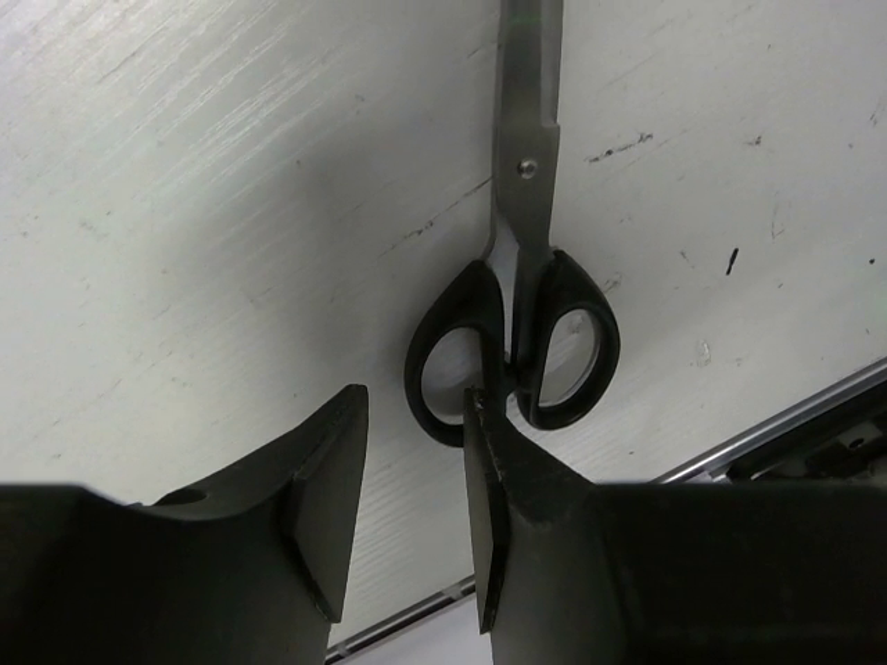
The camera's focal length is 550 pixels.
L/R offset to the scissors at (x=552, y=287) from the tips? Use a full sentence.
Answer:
The left/right gap between the gripper fingers and the scissors at (x=552, y=287) measures 3.7 centimeters right.
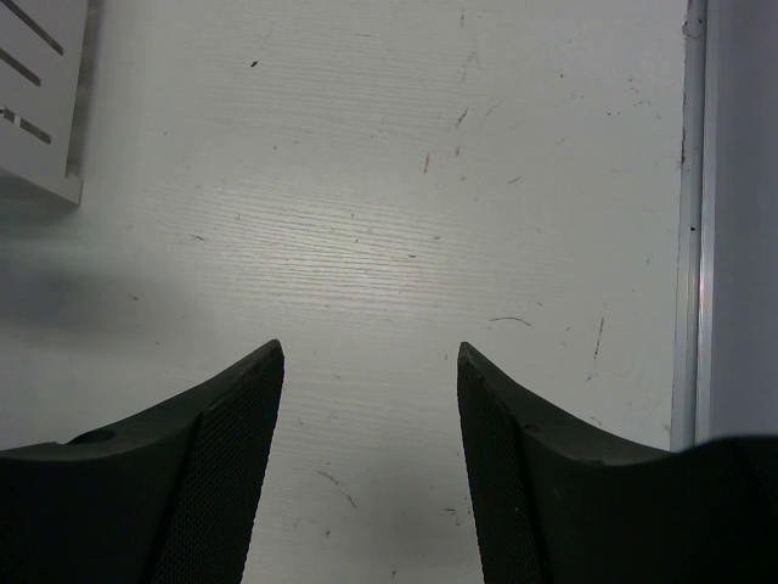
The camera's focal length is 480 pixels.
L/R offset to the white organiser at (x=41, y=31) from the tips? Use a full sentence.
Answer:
The left/right gap between the gripper fingers and the white organiser at (x=41, y=31) measures 21.4 centimeters left.
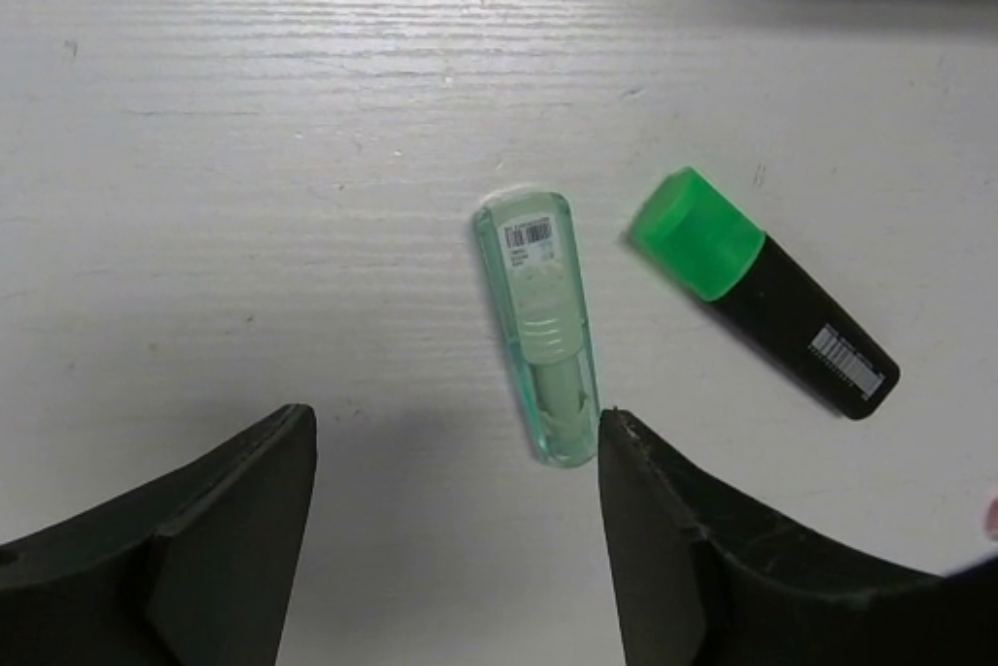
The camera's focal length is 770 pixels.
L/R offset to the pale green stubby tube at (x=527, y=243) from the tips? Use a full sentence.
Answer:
The left/right gap between the gripper fingers and the pale green stubby tube at (x=527, y=243) measures 1.8 centimeters right.
